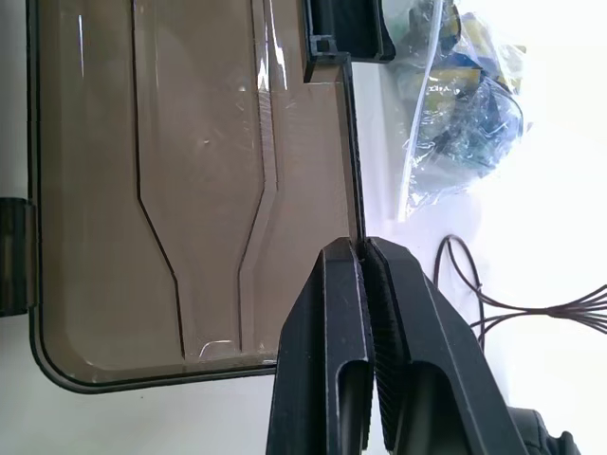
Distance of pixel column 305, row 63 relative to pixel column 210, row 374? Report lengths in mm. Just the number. 102
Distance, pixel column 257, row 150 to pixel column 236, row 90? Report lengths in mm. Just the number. 23
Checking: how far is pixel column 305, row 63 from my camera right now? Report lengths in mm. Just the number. 112
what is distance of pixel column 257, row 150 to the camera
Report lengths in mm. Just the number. 132
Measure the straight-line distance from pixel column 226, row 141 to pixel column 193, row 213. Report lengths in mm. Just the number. 28
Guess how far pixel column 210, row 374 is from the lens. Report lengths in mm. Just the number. 120
